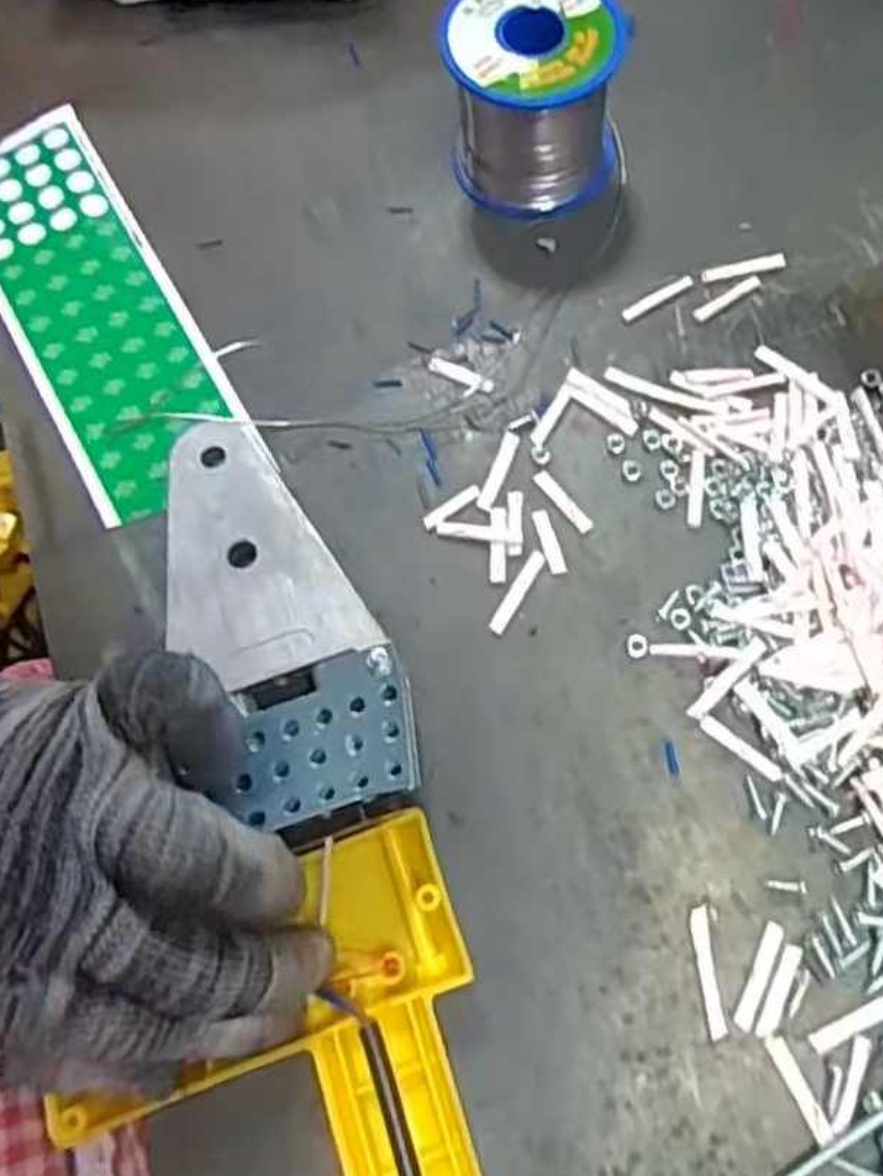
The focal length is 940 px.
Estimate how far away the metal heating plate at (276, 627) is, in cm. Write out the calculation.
Edge pixels: (189, 424), (358, 817)
Real size ≈ 13.3 cm
Size in pixels = √((358 - 189)² + (817 - 424)²) = 428 px
Distance from the camera = focal length × real size / size in pixels = 940 × 13.3 / 428 = 29.2 cm
